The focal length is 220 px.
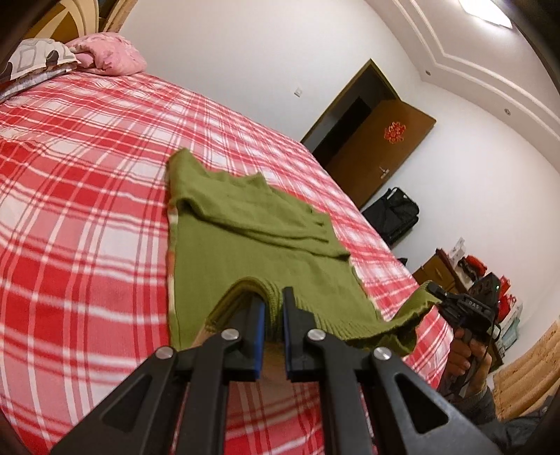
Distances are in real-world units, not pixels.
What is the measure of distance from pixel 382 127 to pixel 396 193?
1.035 metres

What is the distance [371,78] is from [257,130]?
2.606 meters

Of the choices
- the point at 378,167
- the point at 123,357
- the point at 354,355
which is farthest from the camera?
the point at 378,167

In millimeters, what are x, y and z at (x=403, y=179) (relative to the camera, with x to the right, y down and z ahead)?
(1593, -711, 2208)

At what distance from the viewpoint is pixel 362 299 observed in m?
0.406

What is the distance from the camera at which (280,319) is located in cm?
10.7

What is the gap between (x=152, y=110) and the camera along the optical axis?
47.2 cm

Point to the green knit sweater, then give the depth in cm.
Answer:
(259,245), 33.8 cm

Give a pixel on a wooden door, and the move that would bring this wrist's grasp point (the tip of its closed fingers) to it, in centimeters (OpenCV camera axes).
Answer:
(382, 154), offset (142.0, -111.6, 226.5)

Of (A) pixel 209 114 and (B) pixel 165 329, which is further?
(A) pixel 209 114

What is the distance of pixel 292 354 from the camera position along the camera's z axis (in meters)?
0.074

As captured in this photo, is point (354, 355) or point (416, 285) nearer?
point (354, 355)

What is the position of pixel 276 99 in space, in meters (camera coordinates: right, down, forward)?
(0.029, -1.503, 1.988)

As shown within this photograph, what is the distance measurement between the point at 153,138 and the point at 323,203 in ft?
1.916

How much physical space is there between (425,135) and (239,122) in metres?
2.379

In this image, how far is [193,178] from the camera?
1.046 feet

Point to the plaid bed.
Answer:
[88, 210]

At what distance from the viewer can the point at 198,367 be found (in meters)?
0.059

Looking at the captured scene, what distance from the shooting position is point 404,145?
7.009 ft

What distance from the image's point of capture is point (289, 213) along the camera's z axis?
1.468 ft
